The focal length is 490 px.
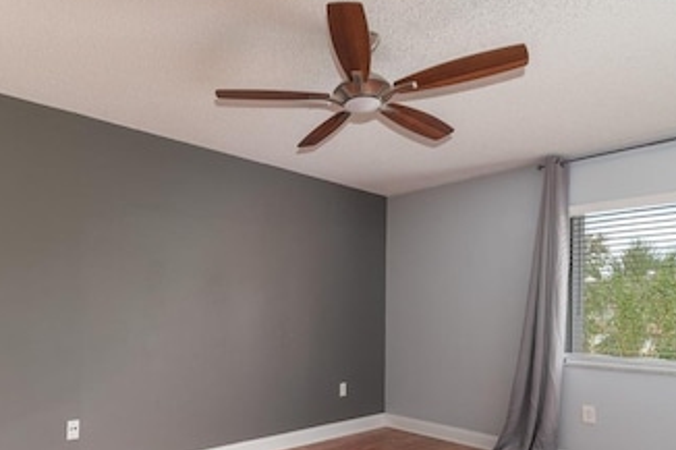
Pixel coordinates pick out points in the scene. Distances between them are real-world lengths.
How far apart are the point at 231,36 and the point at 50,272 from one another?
1.72 metres

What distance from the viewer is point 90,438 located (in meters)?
2.75

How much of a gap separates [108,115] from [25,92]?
0.46 metres

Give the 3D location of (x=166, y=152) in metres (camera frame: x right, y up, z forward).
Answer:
(-1.22, 0.48, 3.48)

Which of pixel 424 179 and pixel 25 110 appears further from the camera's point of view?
pixel 424 179

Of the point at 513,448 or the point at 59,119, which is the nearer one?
the point at 59,119

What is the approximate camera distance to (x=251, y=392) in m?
3.73

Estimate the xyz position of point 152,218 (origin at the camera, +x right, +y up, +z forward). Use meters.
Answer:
(-1.30, 0.02, 3.33)

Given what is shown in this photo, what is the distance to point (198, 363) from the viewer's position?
3422mm

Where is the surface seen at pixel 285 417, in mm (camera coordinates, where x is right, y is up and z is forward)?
(-465, -1654, 3928)

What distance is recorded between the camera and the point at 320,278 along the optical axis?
14.6 feet

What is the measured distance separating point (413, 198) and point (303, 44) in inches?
112

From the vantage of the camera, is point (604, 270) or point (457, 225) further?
point (457, 225)

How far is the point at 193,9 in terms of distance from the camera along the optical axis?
210 cm

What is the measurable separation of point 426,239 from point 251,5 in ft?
10.3

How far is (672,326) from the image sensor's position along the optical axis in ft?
11.6

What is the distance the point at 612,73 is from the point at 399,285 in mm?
2707

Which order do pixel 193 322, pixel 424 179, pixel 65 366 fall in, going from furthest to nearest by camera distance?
pixel 424 179 → pixel 193 322 → pixel 65 366

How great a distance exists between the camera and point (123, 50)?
93.9 inches

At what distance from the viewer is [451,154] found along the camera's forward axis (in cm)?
392

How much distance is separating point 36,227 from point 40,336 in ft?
2.12

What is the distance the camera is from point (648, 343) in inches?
142

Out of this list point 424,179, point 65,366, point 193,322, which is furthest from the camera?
point 424,179
